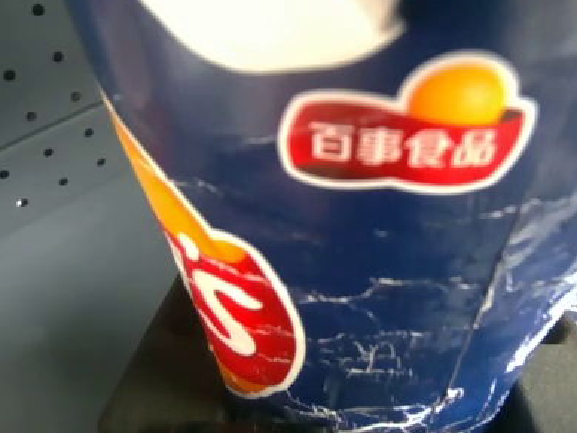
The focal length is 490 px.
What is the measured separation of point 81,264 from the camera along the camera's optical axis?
27.4 cm

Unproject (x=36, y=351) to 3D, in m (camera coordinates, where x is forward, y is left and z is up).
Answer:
(0.243, 0.123, -0.066)

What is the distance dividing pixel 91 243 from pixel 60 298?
0.118ft

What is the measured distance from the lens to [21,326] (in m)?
0.25

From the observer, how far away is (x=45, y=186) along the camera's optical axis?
282 mm

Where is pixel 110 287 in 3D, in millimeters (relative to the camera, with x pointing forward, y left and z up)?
(265, 95, -38)

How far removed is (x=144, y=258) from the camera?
0.910 ft

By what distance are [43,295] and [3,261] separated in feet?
0.11

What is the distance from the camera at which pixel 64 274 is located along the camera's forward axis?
0.885 feet

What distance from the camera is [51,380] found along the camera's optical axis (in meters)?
0.23

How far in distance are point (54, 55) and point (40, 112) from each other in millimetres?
31

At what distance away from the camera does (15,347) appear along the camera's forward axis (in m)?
0.24

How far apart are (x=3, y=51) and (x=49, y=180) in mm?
80

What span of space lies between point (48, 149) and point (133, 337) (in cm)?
11.3

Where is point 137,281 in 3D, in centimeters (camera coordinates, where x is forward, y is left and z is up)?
(26.8, 8.1, -3.5)

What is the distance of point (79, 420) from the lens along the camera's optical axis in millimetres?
223

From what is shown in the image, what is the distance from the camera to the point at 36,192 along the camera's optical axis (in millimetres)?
280

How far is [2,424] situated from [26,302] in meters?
0.06
